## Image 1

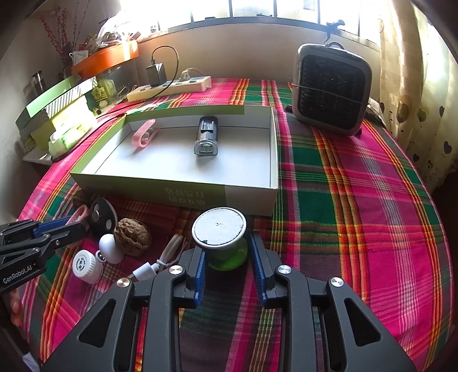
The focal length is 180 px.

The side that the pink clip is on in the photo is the left.
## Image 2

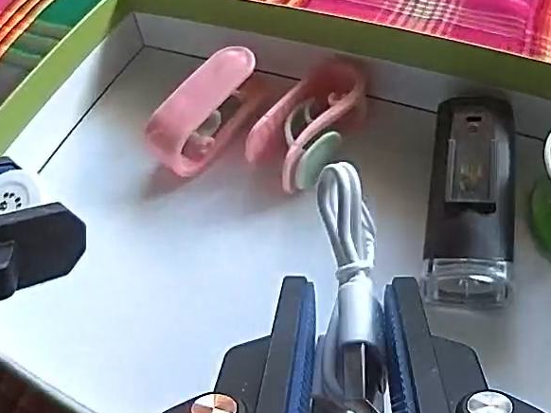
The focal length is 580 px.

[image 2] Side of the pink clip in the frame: left.
